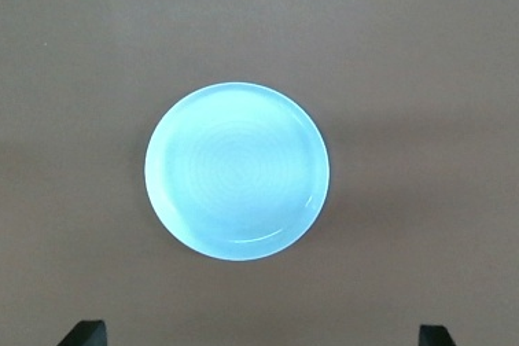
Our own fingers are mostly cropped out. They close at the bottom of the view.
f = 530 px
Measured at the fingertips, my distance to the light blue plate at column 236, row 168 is 0.39 m.
